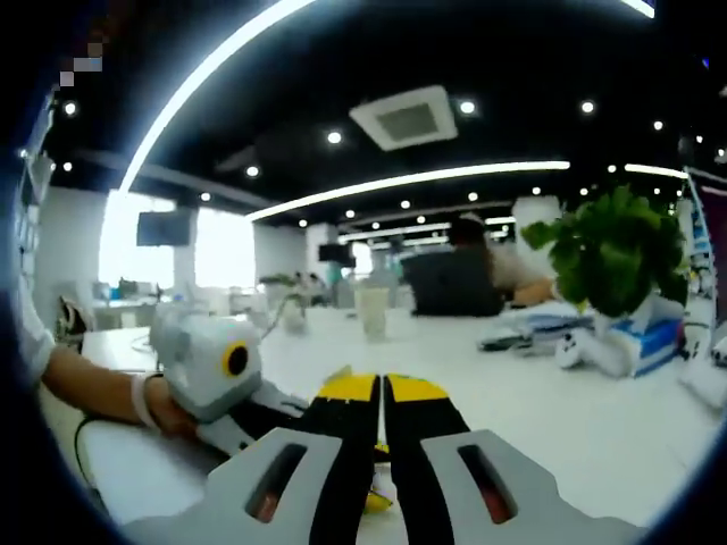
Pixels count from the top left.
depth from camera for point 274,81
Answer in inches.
Point 274,81 sits about 71 inches away.
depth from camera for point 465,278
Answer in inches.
Point 465,278 sits about 30 inches away.
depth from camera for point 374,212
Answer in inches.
Point 374,212 sits about 237 inches away.
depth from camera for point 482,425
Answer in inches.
Point 482,425 sits about 7 inches away.
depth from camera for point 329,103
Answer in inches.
Point 329,103 sits about 93 inches away.
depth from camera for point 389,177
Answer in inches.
Point 389,177 sits about 179 inches away.
